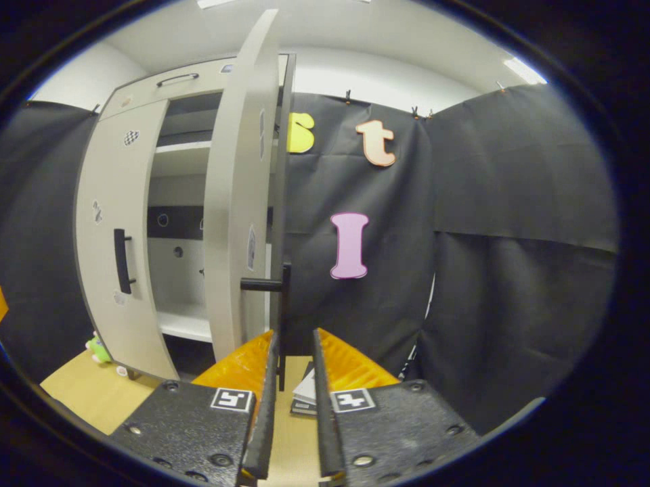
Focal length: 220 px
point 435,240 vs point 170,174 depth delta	48.4 cm.
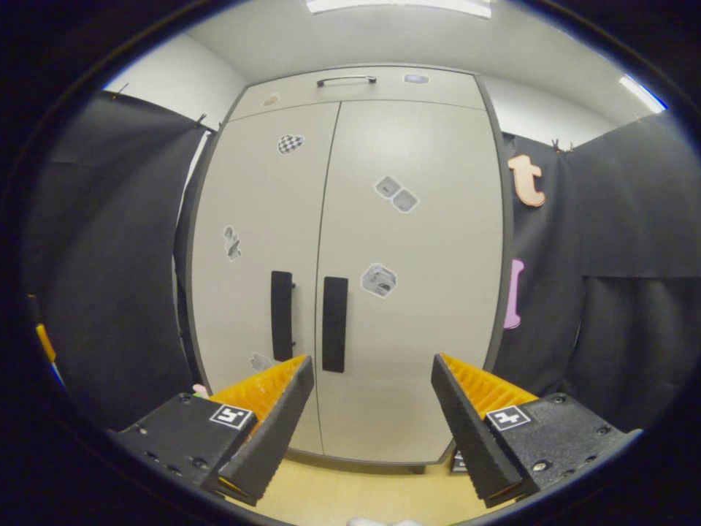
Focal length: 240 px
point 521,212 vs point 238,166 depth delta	38.3 cm.
